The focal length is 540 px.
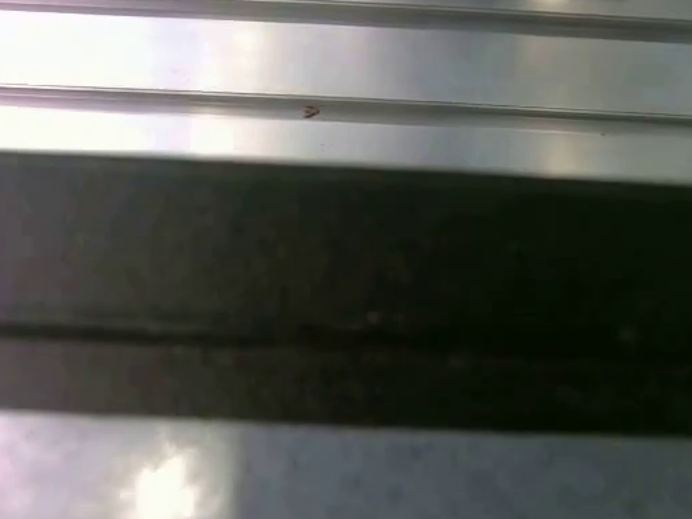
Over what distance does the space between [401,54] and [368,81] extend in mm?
17

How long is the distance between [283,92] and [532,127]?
0.099 meters

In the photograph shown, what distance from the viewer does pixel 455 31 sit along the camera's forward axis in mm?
213

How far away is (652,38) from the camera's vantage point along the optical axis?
0.703 ft

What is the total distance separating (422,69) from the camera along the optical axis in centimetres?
21.2

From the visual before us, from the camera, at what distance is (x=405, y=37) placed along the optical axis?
213 mm

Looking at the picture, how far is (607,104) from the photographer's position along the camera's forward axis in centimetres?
21.1

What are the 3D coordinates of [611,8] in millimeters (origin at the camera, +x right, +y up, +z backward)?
(108, 102, -213)

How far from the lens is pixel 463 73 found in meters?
0.212

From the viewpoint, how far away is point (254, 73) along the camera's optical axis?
0.212 metres

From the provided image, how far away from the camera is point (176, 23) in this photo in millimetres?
213

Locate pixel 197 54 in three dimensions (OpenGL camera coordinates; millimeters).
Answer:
(-58, 81, -212)

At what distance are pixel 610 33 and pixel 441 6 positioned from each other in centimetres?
7.0

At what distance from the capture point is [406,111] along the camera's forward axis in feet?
0.695

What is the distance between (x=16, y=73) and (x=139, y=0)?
2.19 inches

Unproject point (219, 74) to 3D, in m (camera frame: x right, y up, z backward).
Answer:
(-0.050, 0.073, -0.212)

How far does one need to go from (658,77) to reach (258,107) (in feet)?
0.530
